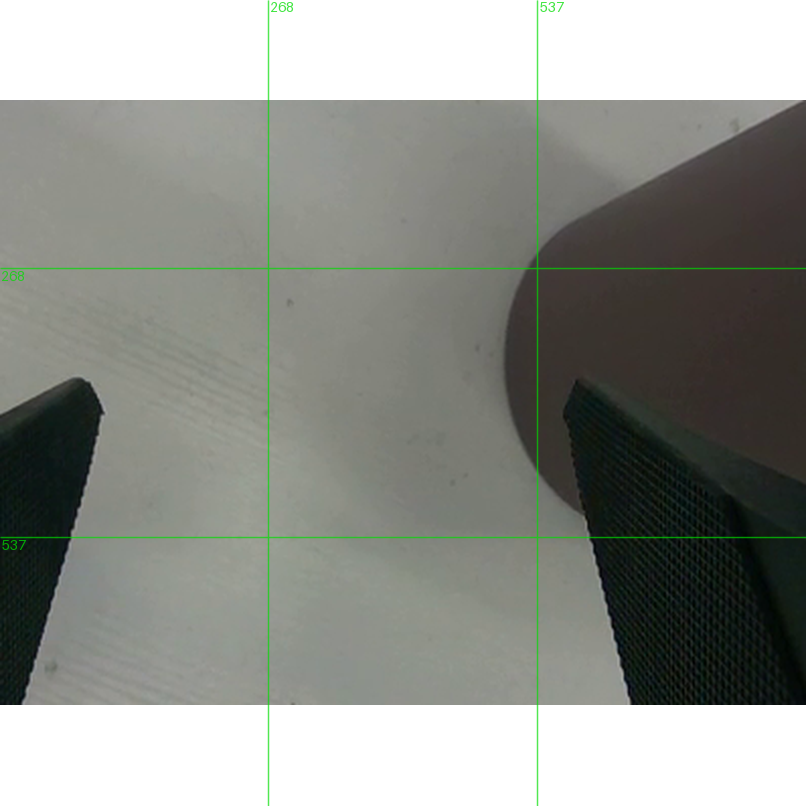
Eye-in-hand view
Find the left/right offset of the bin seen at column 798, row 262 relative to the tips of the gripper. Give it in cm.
12.2 cm right
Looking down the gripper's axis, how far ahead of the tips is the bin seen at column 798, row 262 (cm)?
roughly 6.4 cm
